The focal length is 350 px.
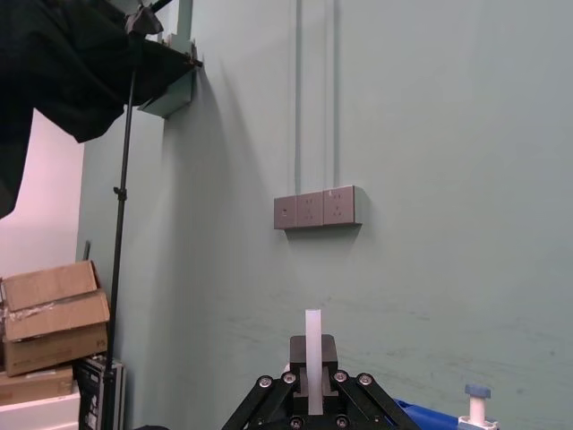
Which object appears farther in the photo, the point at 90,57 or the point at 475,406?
the point at 90,57

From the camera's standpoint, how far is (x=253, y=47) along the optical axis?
1161mm

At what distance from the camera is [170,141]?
1.525 metres

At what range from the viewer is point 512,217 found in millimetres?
610

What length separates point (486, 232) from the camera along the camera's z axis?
2.088 ft

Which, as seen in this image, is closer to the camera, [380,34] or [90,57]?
[380,34]

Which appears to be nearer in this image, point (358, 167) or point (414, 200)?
point (414, 200)

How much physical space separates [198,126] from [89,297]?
3.255 feet

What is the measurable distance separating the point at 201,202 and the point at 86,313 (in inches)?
33.89

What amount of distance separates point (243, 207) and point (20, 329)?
3.815 ft

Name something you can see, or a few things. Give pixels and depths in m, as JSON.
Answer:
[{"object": "green wall", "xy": [448, 134], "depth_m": 0.696}]

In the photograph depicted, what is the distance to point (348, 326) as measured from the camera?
32.44 inches

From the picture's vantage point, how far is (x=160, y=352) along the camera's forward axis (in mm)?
1446

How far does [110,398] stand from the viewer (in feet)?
3.841

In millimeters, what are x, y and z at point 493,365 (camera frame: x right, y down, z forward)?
(356, 254, 611)

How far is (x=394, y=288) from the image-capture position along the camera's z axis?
752mm

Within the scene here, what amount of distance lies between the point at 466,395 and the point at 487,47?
648 millimetres

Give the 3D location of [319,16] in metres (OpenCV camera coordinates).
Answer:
(0.080, -0.562, 0.964)
